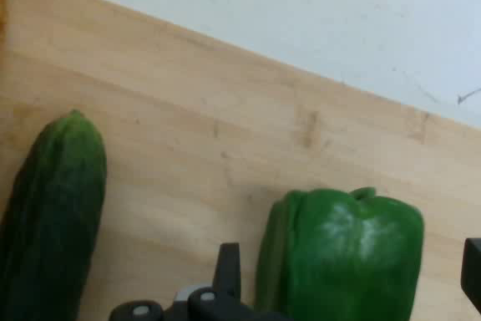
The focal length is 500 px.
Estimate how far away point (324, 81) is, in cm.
28.1
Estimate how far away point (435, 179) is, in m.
0.278
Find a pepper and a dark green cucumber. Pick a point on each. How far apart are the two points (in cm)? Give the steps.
Pepper: pixel (342, 257), depth ≈ 19.7 cm
Dark green cucumber: pixel (46, 249), depth ≈ 20.9 cm
Difference across the image ≈ 12.0 cm
Depth difference = 20.9 - 19.7 = 1.2 cm
Total distance = sqrt(difference across the image^2 + depth difference^2) = sqrt(12.0^2 + 1.2^2) = 12.1 cm
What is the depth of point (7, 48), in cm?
25.3
